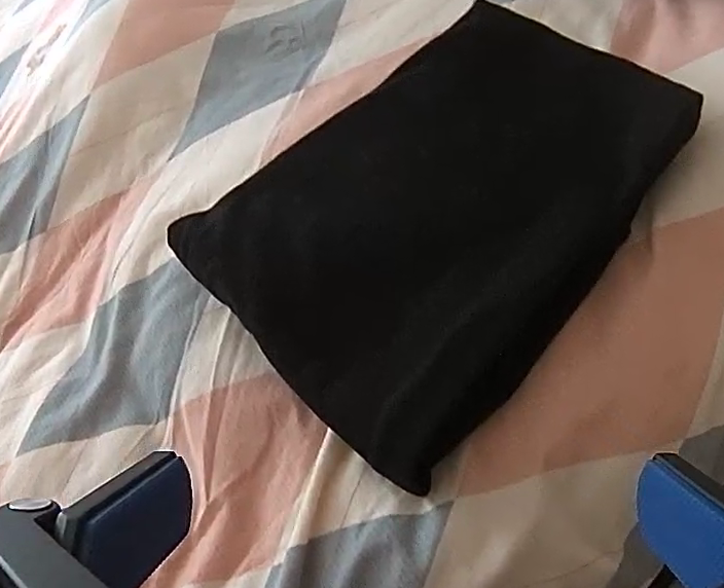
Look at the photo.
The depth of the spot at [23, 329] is 60.9 centimeters.
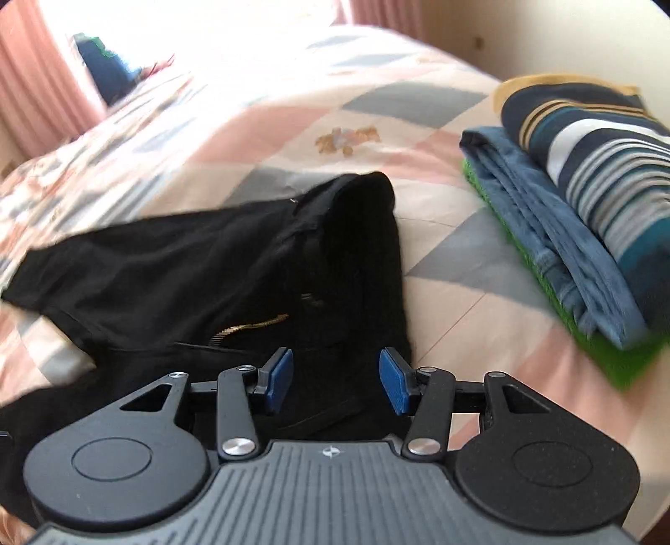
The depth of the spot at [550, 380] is 17.0 centimeters.
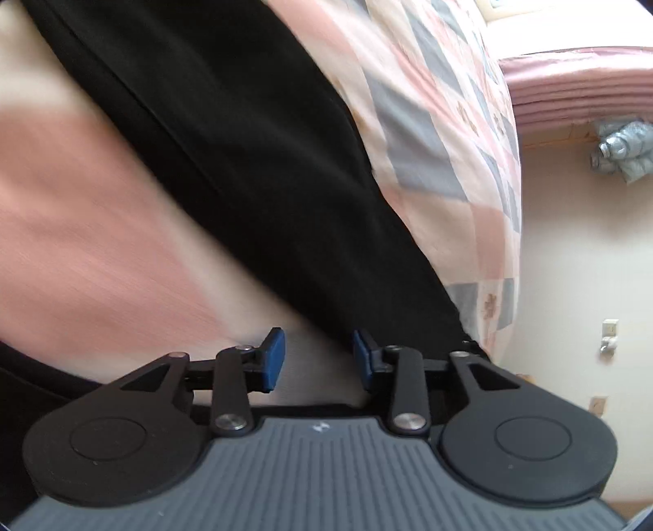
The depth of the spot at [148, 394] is 6.3 centimeters.
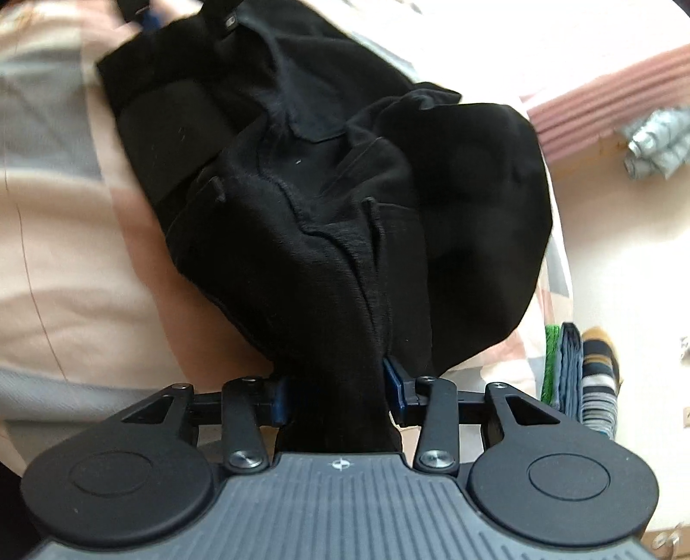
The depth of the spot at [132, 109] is 13.2 centimeters.
